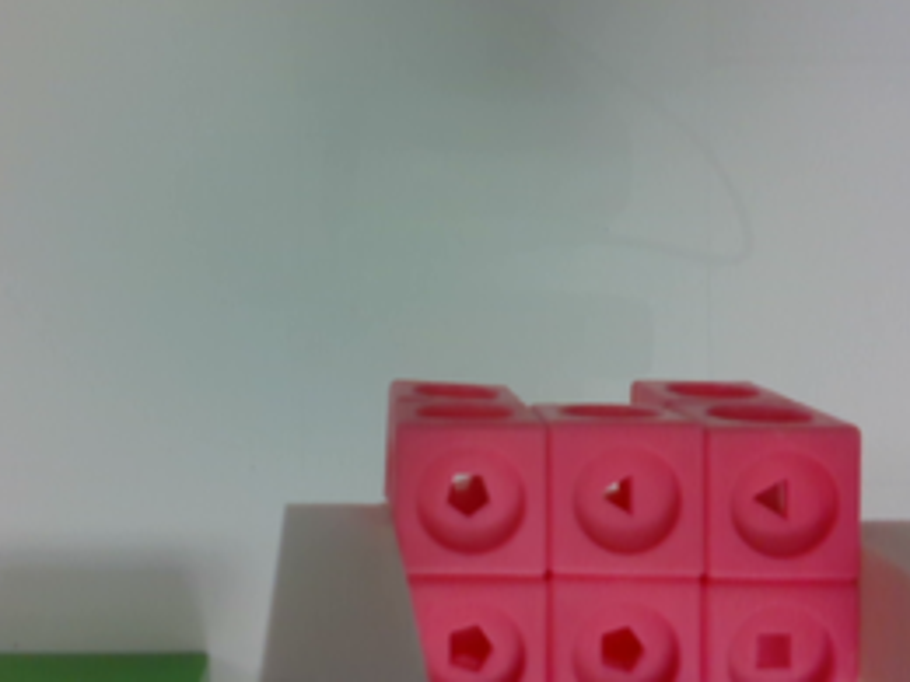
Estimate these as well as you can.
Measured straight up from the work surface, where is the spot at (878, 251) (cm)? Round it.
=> 0 cm
